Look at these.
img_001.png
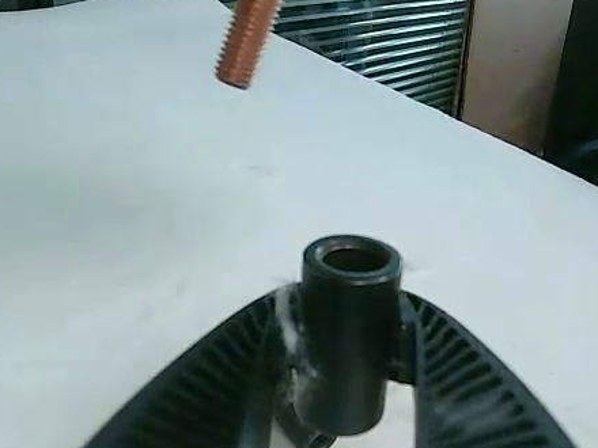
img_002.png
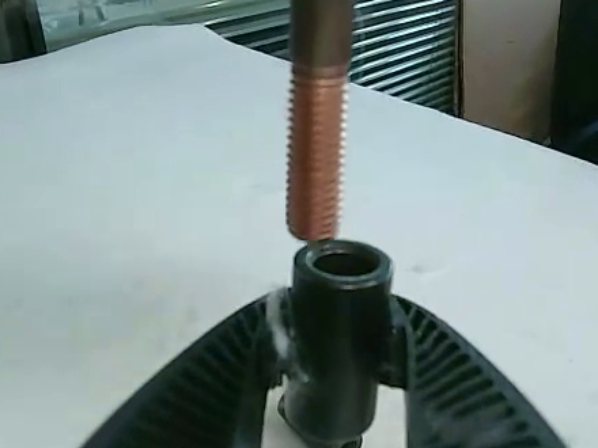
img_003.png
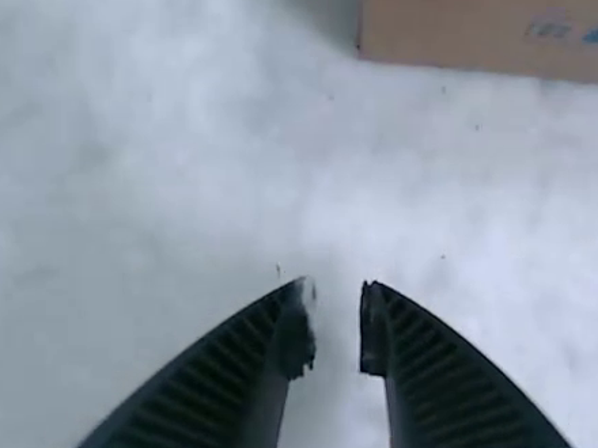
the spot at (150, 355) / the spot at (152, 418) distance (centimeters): 7.8
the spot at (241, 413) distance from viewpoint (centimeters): 9.9
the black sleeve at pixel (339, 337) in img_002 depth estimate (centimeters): 11.8
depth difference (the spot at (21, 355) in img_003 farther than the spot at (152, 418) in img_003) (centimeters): 8.0
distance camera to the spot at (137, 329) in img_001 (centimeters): 27.0
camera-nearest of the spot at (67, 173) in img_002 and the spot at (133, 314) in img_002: spot at (133, 314) in img_002
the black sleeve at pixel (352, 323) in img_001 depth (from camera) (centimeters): 11.6
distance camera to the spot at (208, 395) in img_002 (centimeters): 10.1
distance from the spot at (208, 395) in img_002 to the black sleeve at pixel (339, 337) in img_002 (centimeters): 2.8
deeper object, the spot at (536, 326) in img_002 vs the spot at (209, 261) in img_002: spot at (209, 261) in img_002
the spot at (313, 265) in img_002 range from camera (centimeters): 12.2
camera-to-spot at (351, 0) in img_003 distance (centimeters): 17.7
